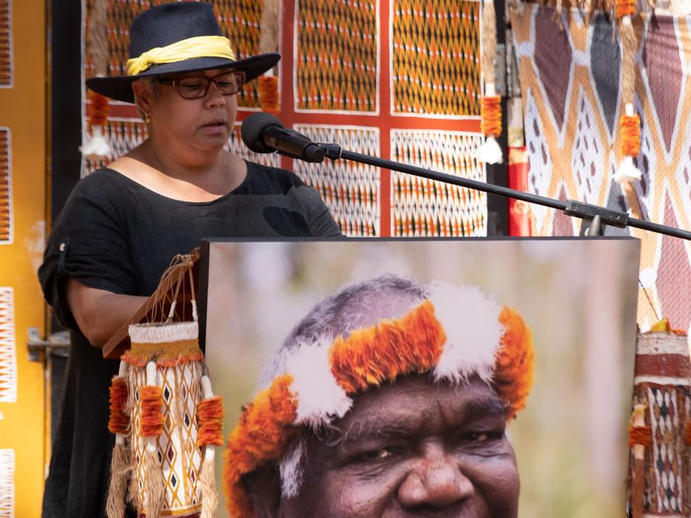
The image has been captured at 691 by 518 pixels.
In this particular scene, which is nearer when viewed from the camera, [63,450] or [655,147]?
[63,450]

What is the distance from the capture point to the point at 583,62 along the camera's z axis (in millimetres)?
7167

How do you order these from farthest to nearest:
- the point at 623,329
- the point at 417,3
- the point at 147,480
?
the point at 417,3 > the point at 623,329 > the point at 147,480

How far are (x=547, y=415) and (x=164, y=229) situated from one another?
3.57 ft

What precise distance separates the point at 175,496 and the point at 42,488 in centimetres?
310

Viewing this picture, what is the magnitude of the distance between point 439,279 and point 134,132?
3079 mm

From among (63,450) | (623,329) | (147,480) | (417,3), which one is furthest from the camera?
(417,3)

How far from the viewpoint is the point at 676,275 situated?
727 centimetres

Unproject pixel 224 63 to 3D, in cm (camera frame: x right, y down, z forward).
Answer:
(-26, -43, 427)

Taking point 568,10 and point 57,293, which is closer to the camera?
point 57,293

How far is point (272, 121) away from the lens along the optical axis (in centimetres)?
403

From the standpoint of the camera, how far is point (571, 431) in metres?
3.68

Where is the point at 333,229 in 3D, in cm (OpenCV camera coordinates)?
(-3, -7, 491)

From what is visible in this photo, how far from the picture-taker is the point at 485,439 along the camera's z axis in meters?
3.52

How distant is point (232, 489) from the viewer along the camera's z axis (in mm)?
3260

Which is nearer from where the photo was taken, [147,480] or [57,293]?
[147,480]

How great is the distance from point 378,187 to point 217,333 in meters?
3.64

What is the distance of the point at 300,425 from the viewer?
3.26 metres

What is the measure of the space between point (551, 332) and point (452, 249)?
1.04ft

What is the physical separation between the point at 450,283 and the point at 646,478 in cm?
68

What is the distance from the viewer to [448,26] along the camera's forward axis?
6902 mm

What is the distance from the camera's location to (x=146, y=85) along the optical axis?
452cm

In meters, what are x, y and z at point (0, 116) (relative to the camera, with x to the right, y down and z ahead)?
(-1.06, -0.44, 6.05)
